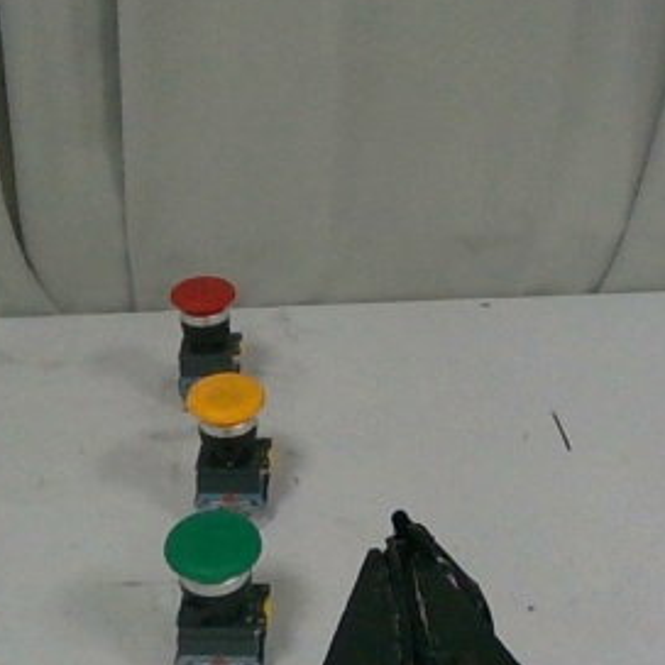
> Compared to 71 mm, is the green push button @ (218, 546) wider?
Nope
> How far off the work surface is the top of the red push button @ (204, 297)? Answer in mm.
76
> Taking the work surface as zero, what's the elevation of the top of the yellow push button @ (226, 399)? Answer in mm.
77
